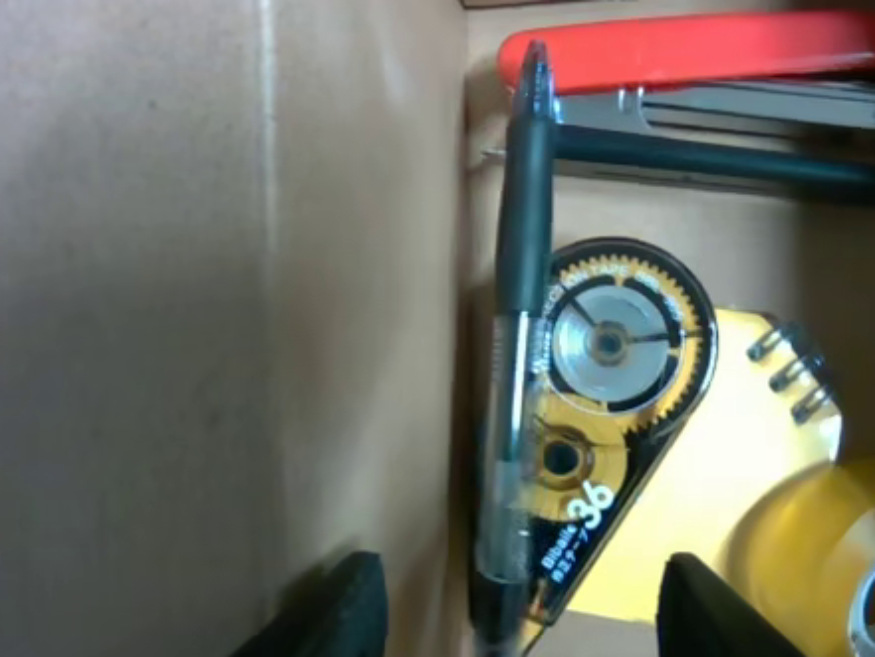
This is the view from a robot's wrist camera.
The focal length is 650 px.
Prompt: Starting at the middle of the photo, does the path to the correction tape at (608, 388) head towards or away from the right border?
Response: towards

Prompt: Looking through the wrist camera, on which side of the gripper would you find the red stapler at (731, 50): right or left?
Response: right

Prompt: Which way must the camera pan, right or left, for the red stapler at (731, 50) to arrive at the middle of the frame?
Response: right

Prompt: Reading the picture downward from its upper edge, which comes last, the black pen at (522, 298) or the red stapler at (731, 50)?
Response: the black pen

